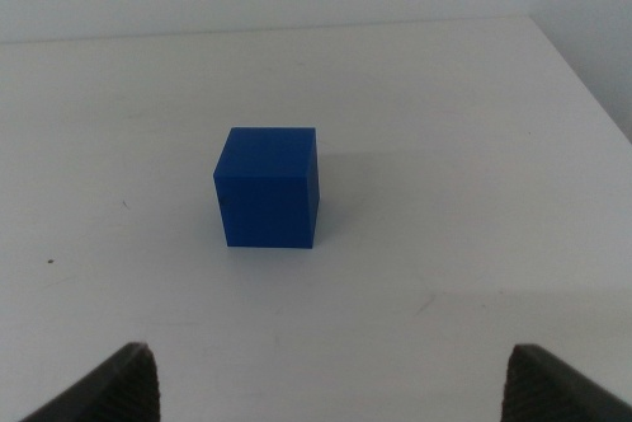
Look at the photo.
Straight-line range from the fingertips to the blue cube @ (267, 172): 200 millimetres.
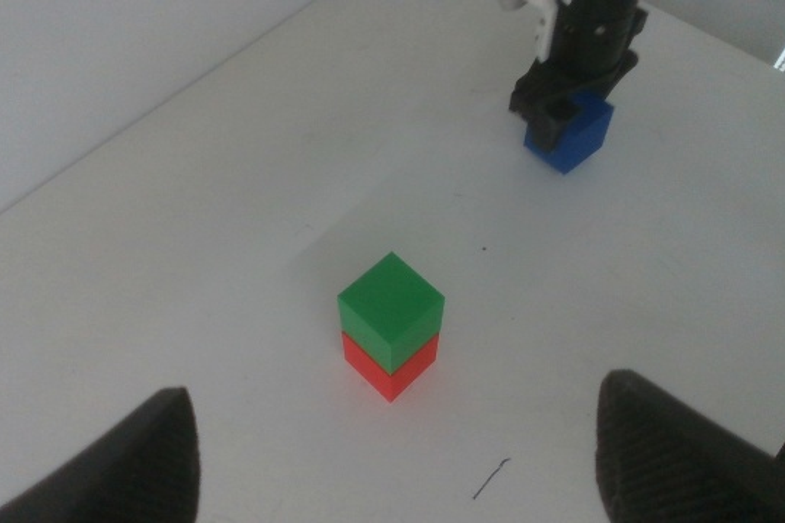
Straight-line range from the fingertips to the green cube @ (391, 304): 291 millimetres.
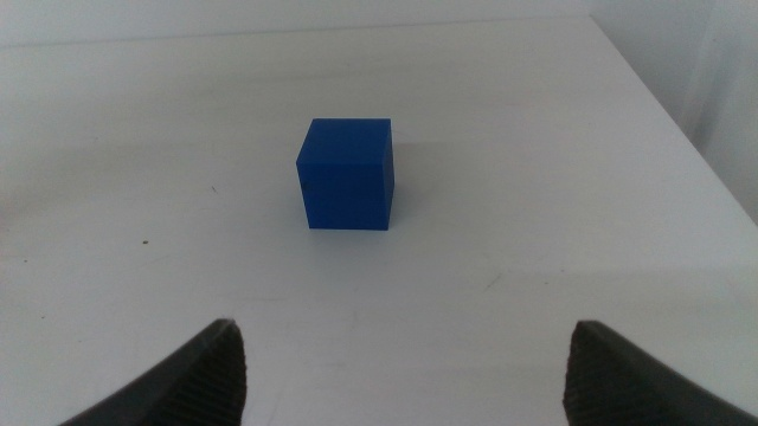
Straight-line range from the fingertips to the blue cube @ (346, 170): 200 millimetres.
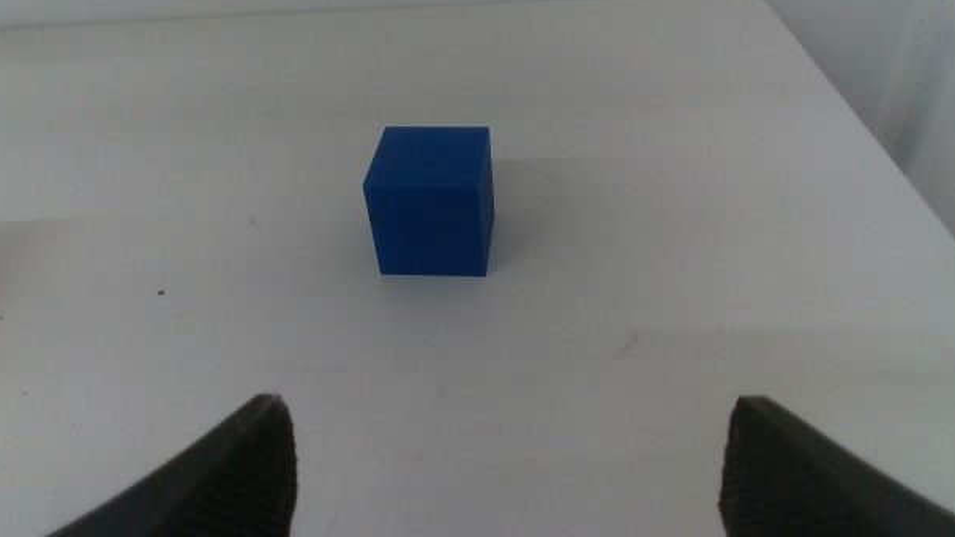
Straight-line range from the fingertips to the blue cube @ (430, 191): 198 millimetres.
